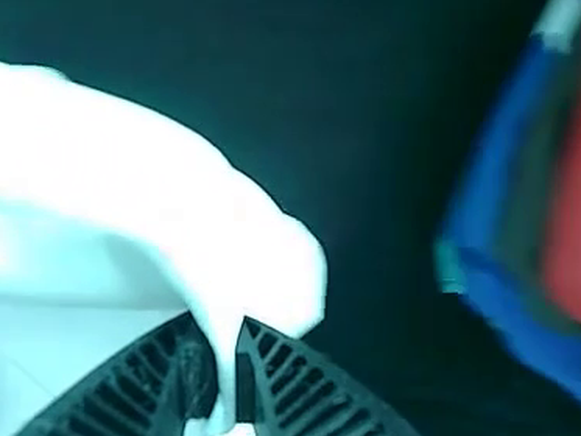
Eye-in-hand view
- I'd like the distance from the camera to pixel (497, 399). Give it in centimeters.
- 24.9 cm.
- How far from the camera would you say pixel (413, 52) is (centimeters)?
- 25.5 cm.
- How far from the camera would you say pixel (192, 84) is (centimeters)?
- 23.7 cm.
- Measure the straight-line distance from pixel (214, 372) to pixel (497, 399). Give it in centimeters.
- 15.2 cm.
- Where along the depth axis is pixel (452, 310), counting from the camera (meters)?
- 0.249 m.
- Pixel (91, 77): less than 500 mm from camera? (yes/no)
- Yes.
